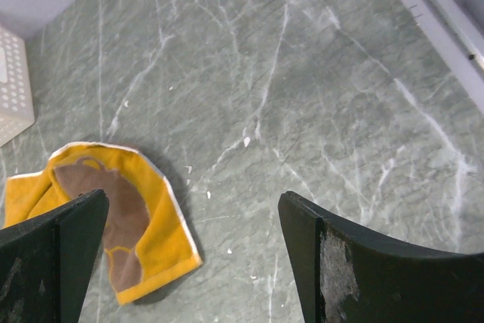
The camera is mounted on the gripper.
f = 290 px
Project the fingertip-to-yellow towel at <152, 256> vector onto the approach axis: how long is it? Report lengths in millimeters. Just the number.
48
Relative to where the hand is now, is the yellow towel at <152, 256> left or right?
left
